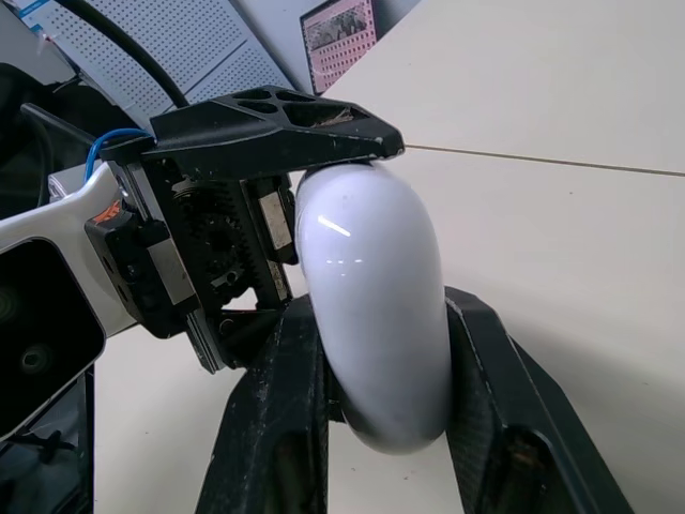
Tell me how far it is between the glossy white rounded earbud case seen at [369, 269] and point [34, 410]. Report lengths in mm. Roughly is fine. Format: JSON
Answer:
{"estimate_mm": 115}
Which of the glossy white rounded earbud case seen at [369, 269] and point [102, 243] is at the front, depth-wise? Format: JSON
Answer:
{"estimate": "glossy white rounded earbud case seen at [369, 269]"}
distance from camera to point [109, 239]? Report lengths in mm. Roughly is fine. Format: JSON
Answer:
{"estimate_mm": 116}
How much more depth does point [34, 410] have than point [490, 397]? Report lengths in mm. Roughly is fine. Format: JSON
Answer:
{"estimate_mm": 58}
